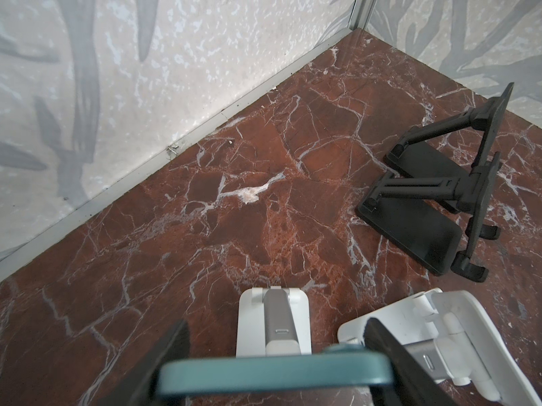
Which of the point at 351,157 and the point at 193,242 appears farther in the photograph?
the point at 351,157

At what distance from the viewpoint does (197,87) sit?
0.305 metres

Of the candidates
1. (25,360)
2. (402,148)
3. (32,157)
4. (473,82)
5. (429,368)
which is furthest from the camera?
(473,82)

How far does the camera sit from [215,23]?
27.5cm

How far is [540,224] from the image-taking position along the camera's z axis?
0.939 ft

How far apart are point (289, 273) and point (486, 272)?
0.189 m

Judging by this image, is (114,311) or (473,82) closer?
(114,311)

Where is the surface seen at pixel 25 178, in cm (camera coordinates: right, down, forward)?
(-22.7, -2.1, 21.9)

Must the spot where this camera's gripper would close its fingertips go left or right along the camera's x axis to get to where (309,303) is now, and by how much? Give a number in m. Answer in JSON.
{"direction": "right", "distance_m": 0.034}

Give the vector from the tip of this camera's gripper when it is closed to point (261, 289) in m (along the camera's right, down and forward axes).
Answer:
(-0.012, 0.026, 0.119)

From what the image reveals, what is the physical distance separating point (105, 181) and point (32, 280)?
112 mm

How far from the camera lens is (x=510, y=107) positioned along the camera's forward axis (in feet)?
1.403

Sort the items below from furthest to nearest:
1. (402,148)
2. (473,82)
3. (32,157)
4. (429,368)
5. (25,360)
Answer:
(473,82)
(402,148)
(32,157)
(25,360)
(429,368)

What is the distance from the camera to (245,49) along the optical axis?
0.331 metres

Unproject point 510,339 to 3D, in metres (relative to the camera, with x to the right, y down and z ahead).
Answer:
(0.243, 0.130, 0.221)

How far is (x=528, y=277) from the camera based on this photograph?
0.827 ft

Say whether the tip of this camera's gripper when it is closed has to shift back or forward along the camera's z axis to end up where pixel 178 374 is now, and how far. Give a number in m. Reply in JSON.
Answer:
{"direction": "back", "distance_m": 0.033}

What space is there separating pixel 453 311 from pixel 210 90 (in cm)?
34.7

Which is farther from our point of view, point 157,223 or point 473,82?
point 473,82

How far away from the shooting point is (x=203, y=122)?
1.125ft

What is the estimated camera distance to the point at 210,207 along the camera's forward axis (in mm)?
263

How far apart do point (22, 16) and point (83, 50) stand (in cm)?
3.8

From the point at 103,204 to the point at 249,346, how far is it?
221 millimetres

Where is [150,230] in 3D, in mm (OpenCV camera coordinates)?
(-128, 27, 247)

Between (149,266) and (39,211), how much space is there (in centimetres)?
13.0

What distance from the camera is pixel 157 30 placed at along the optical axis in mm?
232

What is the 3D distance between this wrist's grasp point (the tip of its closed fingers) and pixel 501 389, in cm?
13.6
